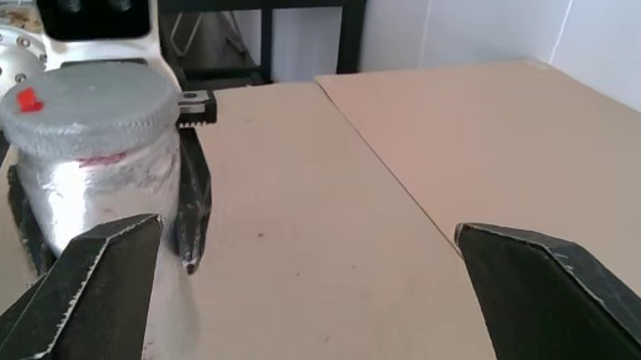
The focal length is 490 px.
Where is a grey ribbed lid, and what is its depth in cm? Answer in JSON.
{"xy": [107, 107], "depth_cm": 13.7}
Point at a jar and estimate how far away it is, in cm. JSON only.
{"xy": [90, 128], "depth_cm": 12.7}
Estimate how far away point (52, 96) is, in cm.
14.5
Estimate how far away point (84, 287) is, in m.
0.067
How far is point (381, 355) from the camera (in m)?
0.310
